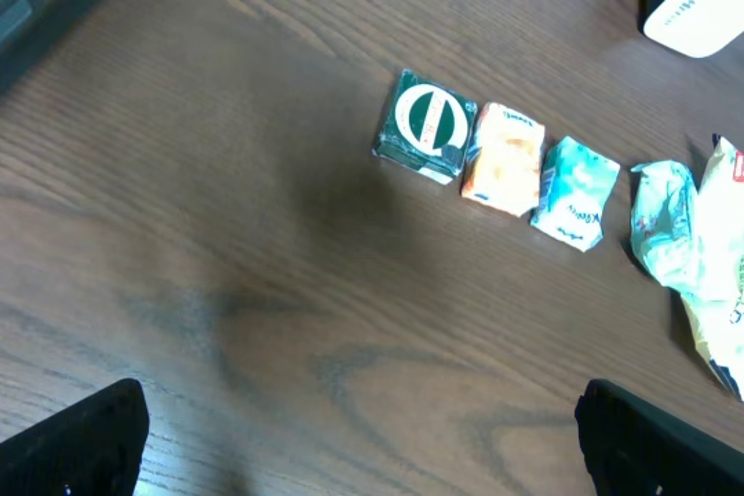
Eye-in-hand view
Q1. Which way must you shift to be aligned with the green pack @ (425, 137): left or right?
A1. Right.

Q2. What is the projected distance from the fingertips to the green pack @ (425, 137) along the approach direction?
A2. About 9.5 inches.

